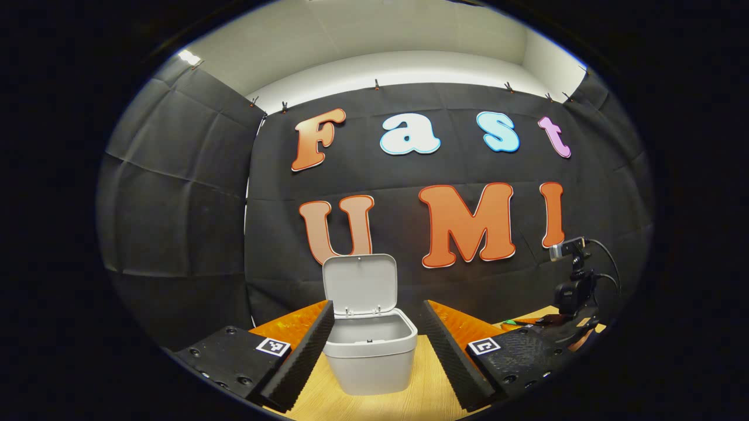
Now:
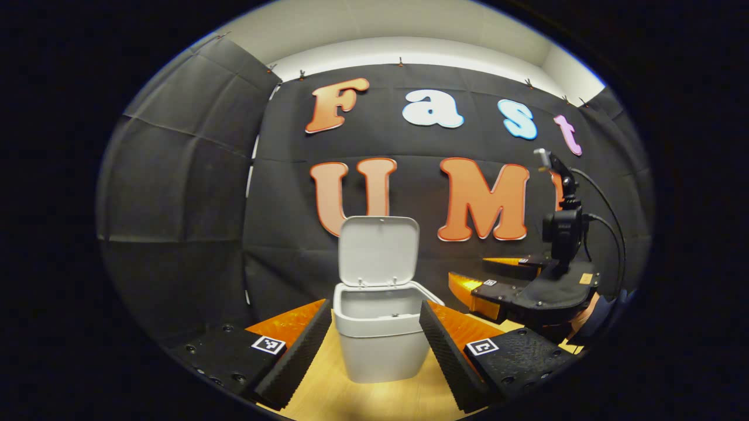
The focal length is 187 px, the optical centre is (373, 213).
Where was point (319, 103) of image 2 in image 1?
[302, 138]
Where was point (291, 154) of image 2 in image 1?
[280, 193]
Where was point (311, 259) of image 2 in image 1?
[308, 289]
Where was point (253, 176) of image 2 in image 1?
[248, 215]
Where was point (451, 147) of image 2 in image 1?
[429, 174]
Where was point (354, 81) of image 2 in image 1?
[332, 113]
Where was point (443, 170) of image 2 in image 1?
[422, 200]
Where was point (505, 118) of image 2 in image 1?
[485, 133]
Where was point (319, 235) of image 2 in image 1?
[314, 268]
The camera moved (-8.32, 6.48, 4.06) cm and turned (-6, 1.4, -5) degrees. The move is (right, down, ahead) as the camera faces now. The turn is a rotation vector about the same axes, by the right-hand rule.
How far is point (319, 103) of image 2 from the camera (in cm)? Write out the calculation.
Same point in image 1: (302, 138)
Lens distortion: too large to triangulate
Estimated depth ≈ 77.1 cm
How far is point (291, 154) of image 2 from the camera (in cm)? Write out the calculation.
Same point in image 1: (280, 193)
Lens distortion: too large to triangulate
Estimated depth ≈ 76.7 cm
